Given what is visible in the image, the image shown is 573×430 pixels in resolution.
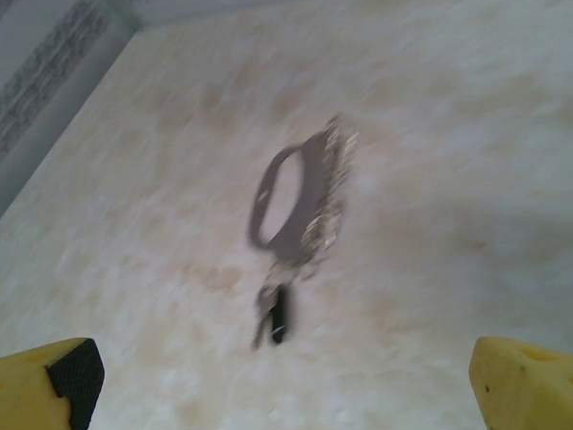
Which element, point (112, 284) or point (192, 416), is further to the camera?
point (112, 284)

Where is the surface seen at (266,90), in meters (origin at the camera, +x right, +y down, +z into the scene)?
(-0.025, -0.157, 0.477)

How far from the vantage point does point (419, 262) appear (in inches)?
11.24

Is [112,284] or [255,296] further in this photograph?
[112,284]

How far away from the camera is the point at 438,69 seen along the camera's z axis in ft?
1.215

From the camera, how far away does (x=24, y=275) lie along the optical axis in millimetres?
515

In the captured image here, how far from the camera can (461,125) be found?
0.327 m

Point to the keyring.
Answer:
(284,204)

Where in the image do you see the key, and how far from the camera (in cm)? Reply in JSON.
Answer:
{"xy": [277, 316], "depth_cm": 31.0}

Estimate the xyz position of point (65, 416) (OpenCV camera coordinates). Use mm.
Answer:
(-47, 43, 80)

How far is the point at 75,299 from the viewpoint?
442 millimetres

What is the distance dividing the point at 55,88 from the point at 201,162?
463 millimetres

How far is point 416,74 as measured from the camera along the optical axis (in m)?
0.380

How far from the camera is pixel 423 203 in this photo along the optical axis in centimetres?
30.8

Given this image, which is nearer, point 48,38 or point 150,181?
point 150,181

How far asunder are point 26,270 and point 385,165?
0.501 metres

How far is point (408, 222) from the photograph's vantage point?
1.000ft

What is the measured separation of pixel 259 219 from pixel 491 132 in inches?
8.67

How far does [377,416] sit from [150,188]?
0.374 m
